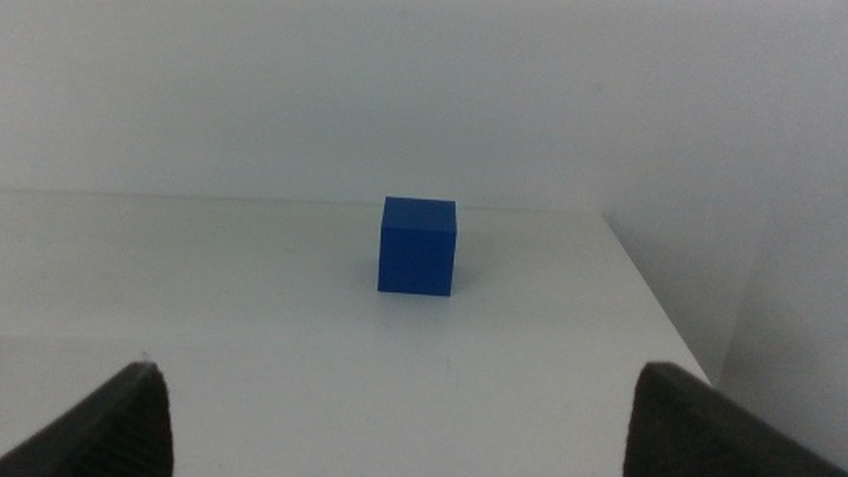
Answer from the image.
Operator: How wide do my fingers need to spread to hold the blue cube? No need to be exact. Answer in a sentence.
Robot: Edge to edge, the blue cube spans 48 mm.
